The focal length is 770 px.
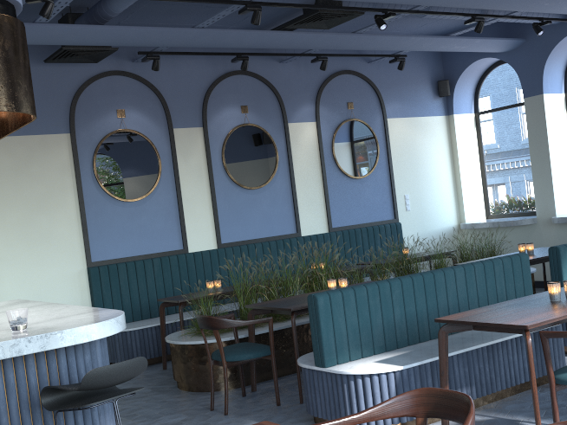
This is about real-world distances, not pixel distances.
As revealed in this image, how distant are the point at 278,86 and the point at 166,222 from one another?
2495 millimetres

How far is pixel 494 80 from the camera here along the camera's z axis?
39.2ft

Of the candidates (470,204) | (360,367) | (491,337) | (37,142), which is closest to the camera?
(360,367)

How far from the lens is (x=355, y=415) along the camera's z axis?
2960 millimetres

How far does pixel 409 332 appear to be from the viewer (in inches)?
219

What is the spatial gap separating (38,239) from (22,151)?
97cm

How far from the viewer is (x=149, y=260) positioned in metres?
8.99

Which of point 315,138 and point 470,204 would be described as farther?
point 470,204

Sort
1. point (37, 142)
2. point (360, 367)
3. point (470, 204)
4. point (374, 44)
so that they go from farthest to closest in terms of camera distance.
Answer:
point (470, 204) → point (374, 44) → point (37, 142) → point (360, 367)

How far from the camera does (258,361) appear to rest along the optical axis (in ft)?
22.7

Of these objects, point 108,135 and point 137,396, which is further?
point 108,135

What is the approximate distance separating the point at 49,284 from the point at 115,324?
4850mm

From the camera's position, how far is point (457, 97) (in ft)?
39.5

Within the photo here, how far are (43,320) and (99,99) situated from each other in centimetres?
518

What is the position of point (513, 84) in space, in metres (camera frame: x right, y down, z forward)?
(3.42, -1.90, 11.67)

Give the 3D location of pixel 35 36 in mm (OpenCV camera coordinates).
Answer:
(-2282, -1622, 7055)

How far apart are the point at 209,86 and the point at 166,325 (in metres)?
3.09

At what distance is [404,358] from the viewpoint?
5.16 meters

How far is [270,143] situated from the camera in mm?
10153

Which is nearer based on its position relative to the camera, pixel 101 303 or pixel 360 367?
pixel 360 367

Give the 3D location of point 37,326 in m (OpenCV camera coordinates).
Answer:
(-1.25, 0.58, 3.83)

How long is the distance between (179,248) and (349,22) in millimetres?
3815

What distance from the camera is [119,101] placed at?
29.5 feet
